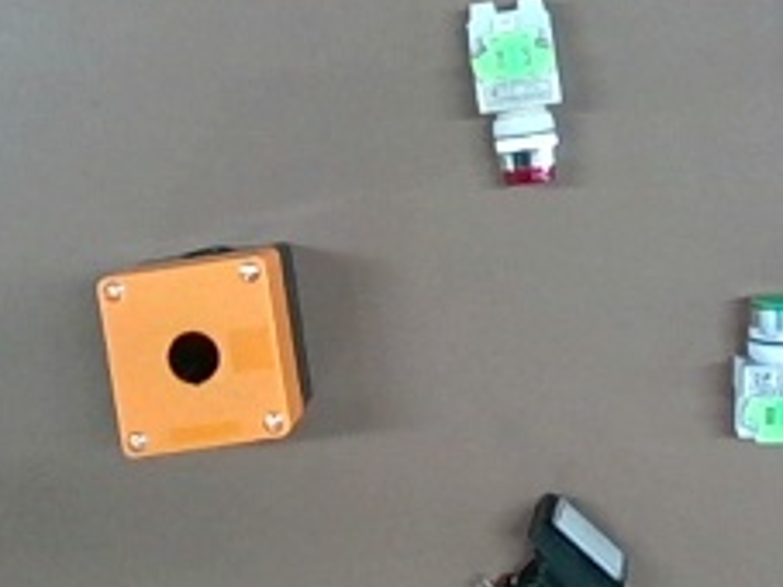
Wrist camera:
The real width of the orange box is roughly 0.076 m.
